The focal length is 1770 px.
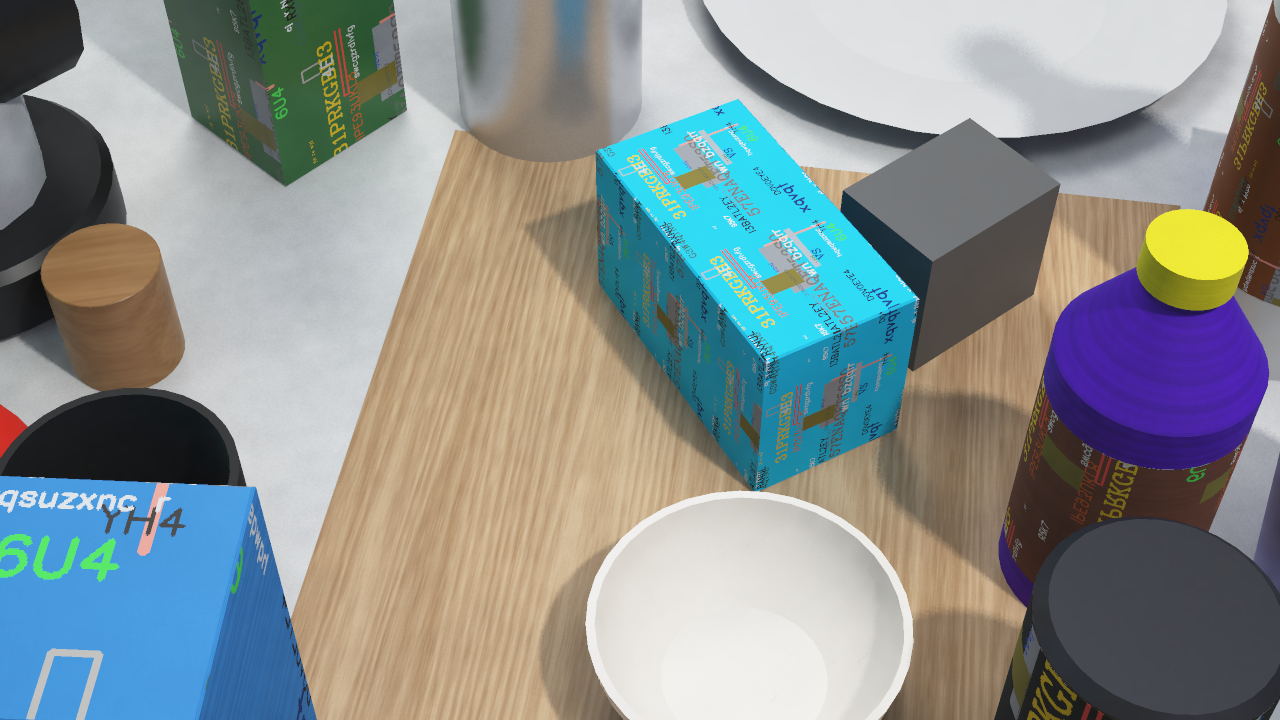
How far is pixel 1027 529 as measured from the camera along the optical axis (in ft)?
2.009

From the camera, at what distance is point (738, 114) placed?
0.699 m

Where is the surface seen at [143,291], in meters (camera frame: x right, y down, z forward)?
(-0.188, -0.026, 0.671)

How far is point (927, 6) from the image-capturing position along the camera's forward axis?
2.825 ft

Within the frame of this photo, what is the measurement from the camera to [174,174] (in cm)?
78.6

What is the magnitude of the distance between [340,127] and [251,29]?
0.079 m

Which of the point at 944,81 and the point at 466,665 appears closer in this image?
the point at 466,665

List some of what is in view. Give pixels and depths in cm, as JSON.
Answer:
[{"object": "box", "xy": [752, 292], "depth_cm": 63.4}, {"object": "cylinder", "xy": [114, 306], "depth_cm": 66.6}]

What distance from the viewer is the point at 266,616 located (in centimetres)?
42.3

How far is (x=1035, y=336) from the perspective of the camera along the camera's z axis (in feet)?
2.368

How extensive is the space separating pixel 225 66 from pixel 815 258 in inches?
10.96

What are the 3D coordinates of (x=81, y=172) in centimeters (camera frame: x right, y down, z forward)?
(-23.2, -7.8, 73.5)

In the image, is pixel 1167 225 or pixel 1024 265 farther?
pixel 1024 265

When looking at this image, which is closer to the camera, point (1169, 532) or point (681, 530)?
point (1169, 532)

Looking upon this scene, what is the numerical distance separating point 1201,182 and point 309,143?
394 millimetres

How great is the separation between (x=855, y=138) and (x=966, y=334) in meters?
0.128

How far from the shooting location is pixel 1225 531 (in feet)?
2.157

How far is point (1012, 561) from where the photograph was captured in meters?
0.632
